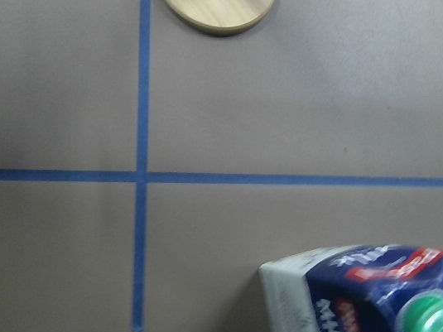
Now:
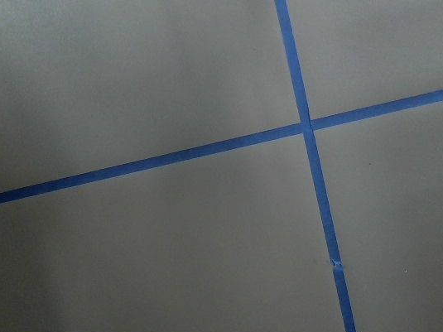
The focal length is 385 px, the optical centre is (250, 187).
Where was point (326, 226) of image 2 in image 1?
[136, 284]
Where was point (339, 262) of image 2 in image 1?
[140, 328]
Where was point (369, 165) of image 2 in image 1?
[194, 229]
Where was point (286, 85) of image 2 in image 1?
[131, 133]
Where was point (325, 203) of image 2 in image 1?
[141, 259]
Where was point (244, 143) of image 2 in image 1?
[70, 177]
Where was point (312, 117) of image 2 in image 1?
[149, 170]
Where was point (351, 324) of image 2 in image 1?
out of view
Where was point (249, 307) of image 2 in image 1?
out of view
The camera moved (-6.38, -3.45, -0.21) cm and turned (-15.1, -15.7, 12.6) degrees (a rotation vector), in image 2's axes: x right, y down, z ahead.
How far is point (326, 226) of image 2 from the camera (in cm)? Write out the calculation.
Match in image 1: (136, 284)
Lens distortion: small
Without the rotation = (136, 284) rotated by (15.1, 15.7, -12.6) degrees = (258, 189)
Shift in x = 258 - 326 = -68 px
Pixels from centre = 258 - 250 = 8 px
Depth = (focal length · move right - pixels from centre · move ahead) / shift = (385 · (-6.38) - 8 · (-0.21)) / (-68) = (-2456.3 - (-1.68)) / (-68) = -2454.62 / (-68) = 36.1 cm
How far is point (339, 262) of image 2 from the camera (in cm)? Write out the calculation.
Match in image 1: (140, 328)
Lens distortion: small
Without the rotation = (140, 328) rotated by (15.1, 15.7, -12.6) degrees = (271, 226)
Shift in x = 271 - 339 = -68 px
Pixels from centre = 271 - 250 = 21 px
Depth = (focal length · move right - pixels from centre · move ahead) / shift = (385 · (-6.38) - 21 · (-0.21)) / (-68) = (-2456.3 - (-4.41)) / (-68) = -2451.89 / (-68) = 36.1 cm
